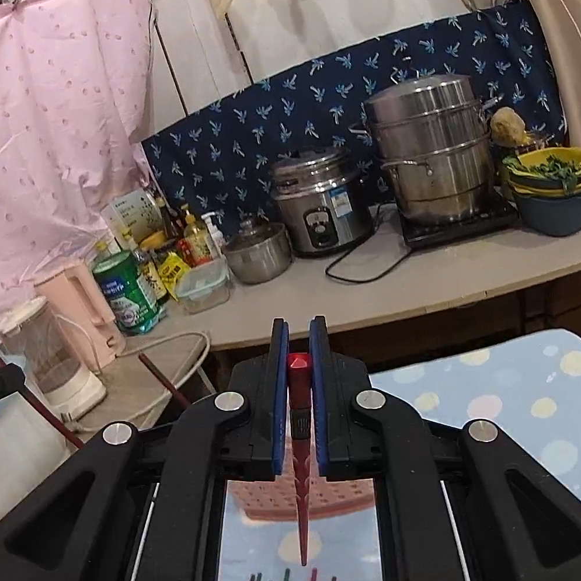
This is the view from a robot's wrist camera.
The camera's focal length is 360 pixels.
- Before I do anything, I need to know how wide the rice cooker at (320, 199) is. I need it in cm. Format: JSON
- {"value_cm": 22.7}
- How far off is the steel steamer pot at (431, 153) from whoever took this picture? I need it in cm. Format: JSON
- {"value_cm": 71.2}
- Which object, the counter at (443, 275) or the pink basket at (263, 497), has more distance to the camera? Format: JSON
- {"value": "counter"}
